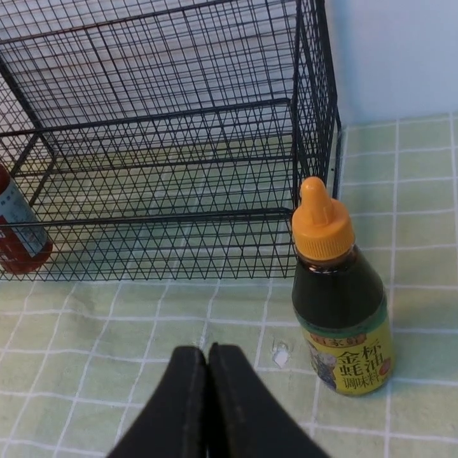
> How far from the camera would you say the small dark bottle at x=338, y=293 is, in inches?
12.6 in
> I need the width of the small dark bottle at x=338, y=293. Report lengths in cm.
5.0 cm
